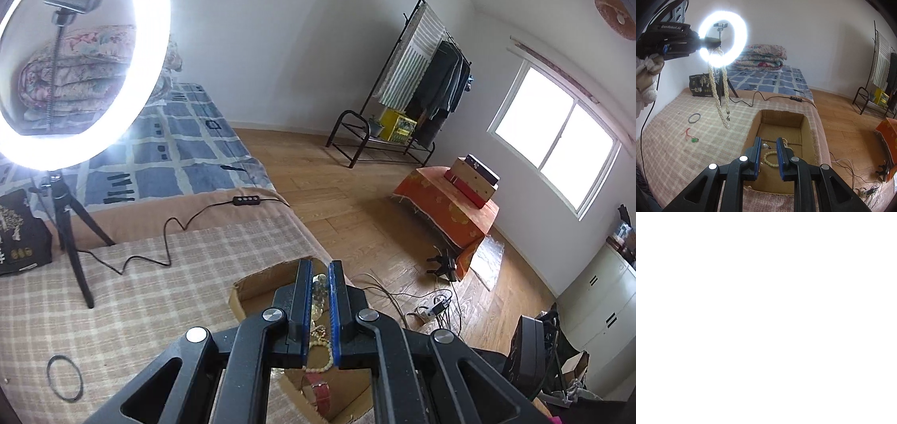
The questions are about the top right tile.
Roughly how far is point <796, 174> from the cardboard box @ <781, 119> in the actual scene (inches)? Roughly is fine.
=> 12 inches
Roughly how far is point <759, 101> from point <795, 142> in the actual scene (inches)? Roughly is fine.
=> 12 inches
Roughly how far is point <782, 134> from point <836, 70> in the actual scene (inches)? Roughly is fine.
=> 65 inches
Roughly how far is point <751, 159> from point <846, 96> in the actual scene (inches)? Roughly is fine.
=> 83 inches
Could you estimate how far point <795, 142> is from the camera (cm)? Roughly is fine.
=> 31 centimeters
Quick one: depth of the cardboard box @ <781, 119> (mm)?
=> 361 millimeters
